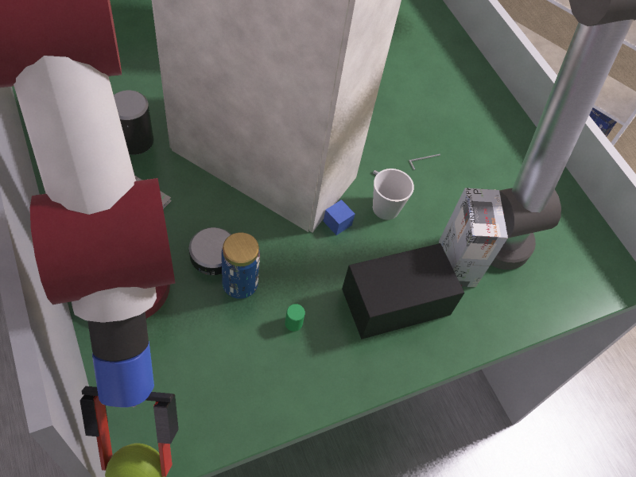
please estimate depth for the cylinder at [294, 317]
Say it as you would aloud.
one hundred twelve centimetres
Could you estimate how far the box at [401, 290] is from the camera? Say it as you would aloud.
one hundred twelve centimetres
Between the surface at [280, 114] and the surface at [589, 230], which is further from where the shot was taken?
the surface at [589, 230]
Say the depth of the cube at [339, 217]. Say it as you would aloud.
one hundred twenty-five centimetres
